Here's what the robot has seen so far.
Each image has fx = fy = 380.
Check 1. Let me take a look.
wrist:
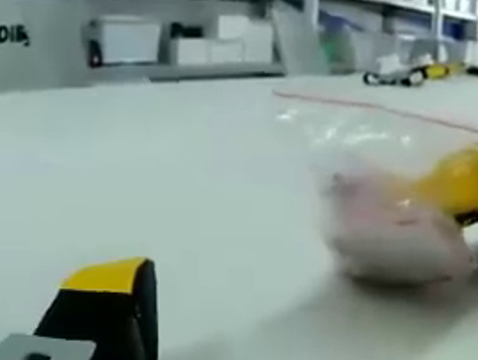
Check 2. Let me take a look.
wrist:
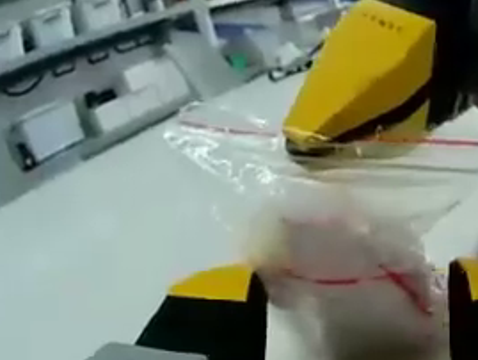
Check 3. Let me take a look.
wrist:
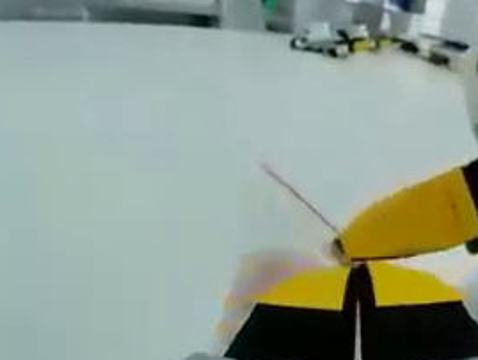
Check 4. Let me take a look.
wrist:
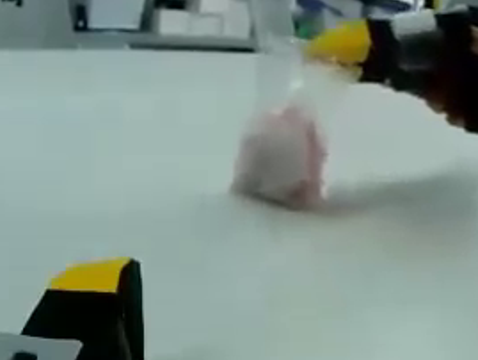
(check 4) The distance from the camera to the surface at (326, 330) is 165 mm.
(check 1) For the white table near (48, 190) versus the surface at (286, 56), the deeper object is the surface at (286, 56).
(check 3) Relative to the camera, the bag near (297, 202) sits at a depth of 319 mm.
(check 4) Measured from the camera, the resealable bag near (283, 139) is 270 mm away.
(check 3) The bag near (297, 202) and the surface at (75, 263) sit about 188 mm from each other.
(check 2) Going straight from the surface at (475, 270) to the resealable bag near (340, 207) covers 47 mm.
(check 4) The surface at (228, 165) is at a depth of 344 mm.
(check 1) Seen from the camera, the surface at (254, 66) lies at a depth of 2459 mm.
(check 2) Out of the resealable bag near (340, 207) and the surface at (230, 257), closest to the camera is the resealable bag near (340, 207).
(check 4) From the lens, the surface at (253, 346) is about 156 mm away.
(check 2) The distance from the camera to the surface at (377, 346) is 134 mm.
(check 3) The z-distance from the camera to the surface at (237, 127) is 448 mm.
